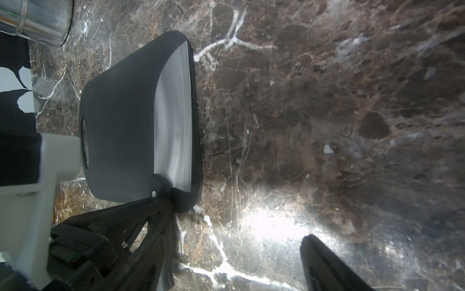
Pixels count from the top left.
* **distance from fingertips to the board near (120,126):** 217 millimeters
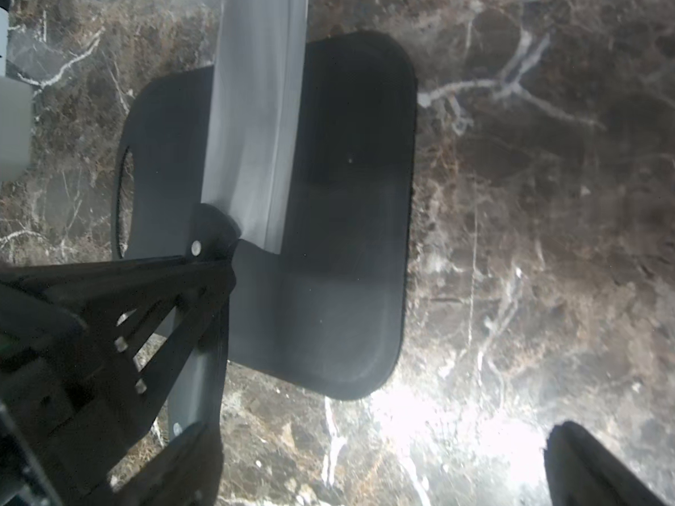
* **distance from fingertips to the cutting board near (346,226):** 133 millimeters
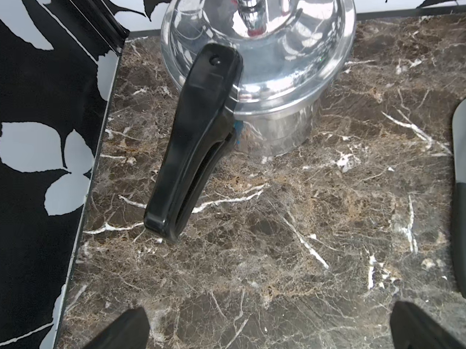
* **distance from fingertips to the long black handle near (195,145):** 146 millimeters
